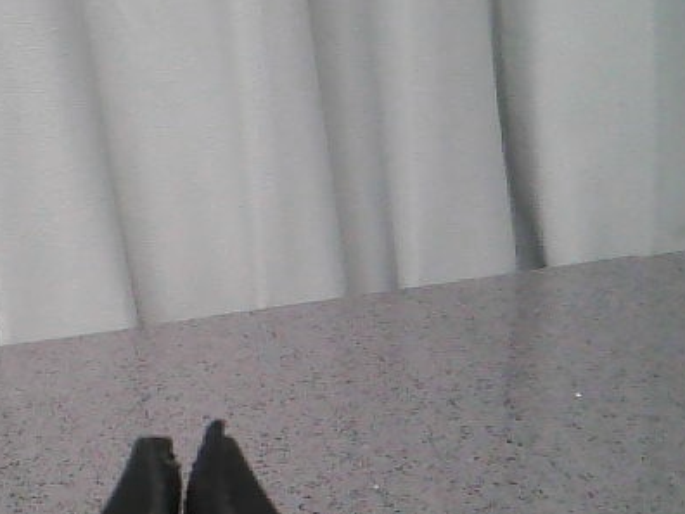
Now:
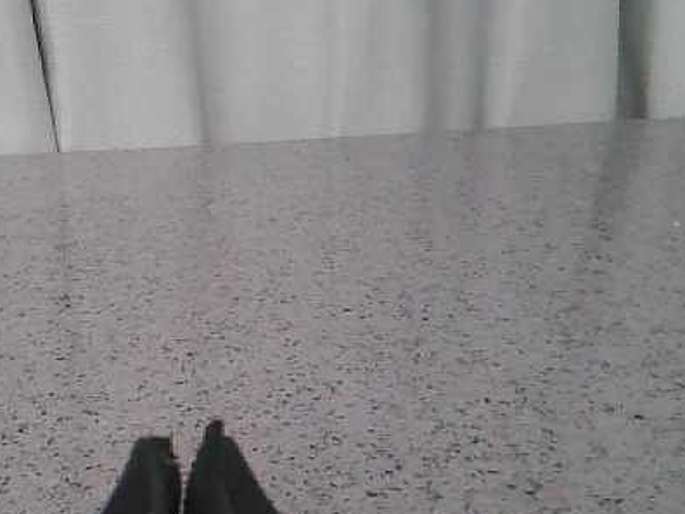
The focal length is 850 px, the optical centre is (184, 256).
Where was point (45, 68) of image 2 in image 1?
out of view
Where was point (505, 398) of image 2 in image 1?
out of view
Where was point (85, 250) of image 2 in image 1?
[26, 467]
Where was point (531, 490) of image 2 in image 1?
out of view
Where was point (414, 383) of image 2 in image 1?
out of view
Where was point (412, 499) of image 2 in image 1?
out of view
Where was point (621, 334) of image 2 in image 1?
out of view
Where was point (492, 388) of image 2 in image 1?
out of view
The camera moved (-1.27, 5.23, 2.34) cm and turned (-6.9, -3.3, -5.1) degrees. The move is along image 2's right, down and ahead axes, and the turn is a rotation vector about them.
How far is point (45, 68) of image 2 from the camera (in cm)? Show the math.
Match in image 1: out of view, so can't triangulate
Depth by eye ≈ 58.9 cm
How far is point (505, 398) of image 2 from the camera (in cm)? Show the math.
Match in image 1: out of view, so can't triangulate
Depth by eye ≈ 29.2 cm
